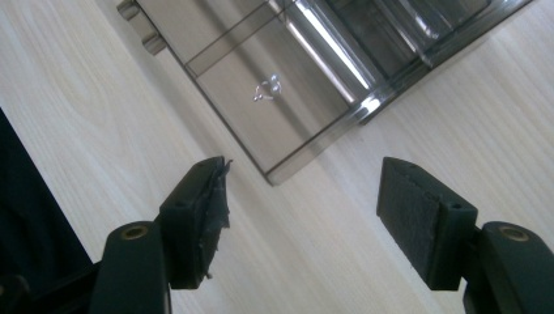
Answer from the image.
How far off is the spot at pixel (315,139) from whoever took this picture in inches? Digits only.
9.0
Which one is deeper in the image, the spot at pixel (359,28) or the spot at pixel (60,230)?
spot at pixel (60,230)
How far is the spot at pixel (528,161) from where the picture was taken in inches? Digits only.
9.0
Compute the depth of the spot at pixel (301,190) in camera coordinates. Report lengths in inches. Digits only.
8.8
Find the distance between the spot at pixel (60,230) and the spot at pixel (315,139). Report lengths in inches. Digits only.
10.6
Tell me how far into the scene the spot at pixel (82,121) sits, measured from the camera. Report lengths in inches. Digits only.
9.0
